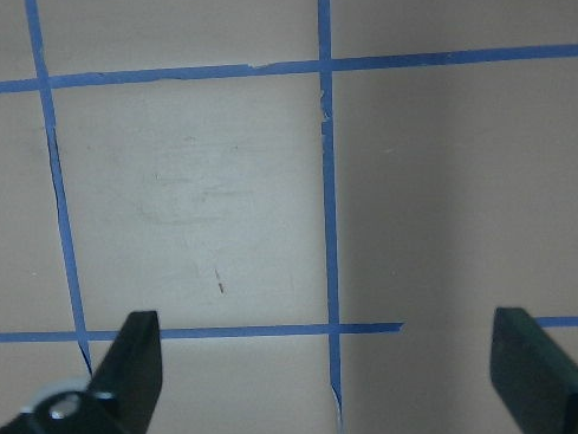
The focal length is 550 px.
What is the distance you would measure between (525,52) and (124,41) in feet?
1.065

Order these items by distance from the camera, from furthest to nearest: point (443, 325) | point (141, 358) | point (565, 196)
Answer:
point (443, 325), point (565, 196), point (141, 358)

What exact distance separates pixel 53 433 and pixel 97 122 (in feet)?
1.343

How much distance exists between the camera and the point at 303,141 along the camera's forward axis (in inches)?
18.26

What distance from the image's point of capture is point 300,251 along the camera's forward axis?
491mm

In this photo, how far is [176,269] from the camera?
49.9 cm

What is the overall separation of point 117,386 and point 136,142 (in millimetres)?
383

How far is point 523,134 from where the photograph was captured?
1.497 ft

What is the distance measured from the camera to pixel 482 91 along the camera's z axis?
44.8 cm

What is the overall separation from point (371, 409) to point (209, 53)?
357 mm

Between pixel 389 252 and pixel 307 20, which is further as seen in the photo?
pixel 389 252

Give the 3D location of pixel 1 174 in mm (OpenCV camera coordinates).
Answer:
(-252, -37, 482)

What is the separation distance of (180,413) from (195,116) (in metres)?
0.286

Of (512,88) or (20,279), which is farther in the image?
(20,279)

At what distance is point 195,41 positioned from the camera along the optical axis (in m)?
0.445

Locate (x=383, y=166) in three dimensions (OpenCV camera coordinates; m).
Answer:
(0.080, -0.043, 0.467)

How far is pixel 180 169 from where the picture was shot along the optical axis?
1.554ft

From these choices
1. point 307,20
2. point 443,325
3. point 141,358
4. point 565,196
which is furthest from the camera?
point 443,325

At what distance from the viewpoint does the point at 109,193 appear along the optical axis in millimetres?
482

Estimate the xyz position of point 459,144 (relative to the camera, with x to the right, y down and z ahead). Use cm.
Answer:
(14.2, -6.0, 46.0)

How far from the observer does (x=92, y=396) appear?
0.108 meters

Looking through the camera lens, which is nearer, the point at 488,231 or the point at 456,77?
the point at 456,77

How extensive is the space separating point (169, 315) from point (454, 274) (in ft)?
0.851
